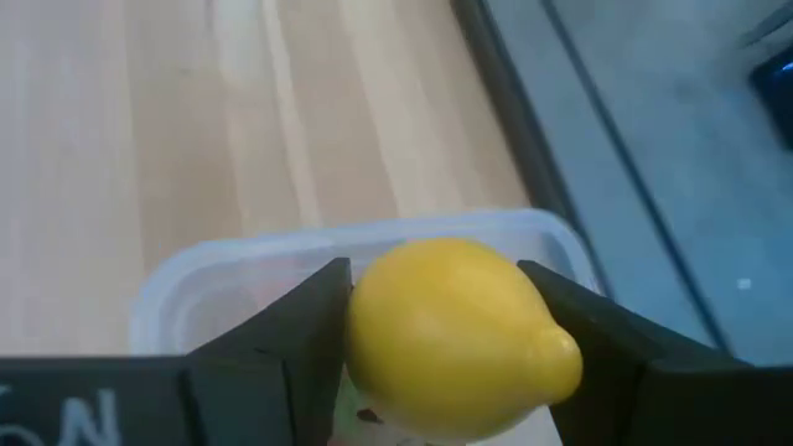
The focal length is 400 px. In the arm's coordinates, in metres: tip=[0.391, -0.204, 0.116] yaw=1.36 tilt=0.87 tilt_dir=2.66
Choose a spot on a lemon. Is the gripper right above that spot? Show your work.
Lemon: pixel (464, 357)
Where the gripper would land: (435, 290)
Gap right in the image ≈ -0.007 m (measured in the arm's xy plane; from this camera angle, the point appears right of the landing spot)
Gap up in the image ≈ -0.022 m
Image right, in the arm's axes = (cos(yaw), sin(yaw)) = (cos(1.36), sin(1.36)) = (0.209, 0.978)
Image up, in the arm's axes = (-sin(yaw), cos(yaw)) = (-0.978, 0.209)
Move = gap right × image right + gap up × image up = -0.007 × (0.209, 0.978) + (-0.022) × (-0.978, 0.209) = (0.020, -0.011) m
Target = tip + move = (0.391, -0.204) + (0.020, -0.011) = (0.411, -0.215) m
Length of the move = √(0.020² + (-0.011)²) = 0.023 m
Lined up (within 0.02 m)? 0.023 ≥ 0.02, so no
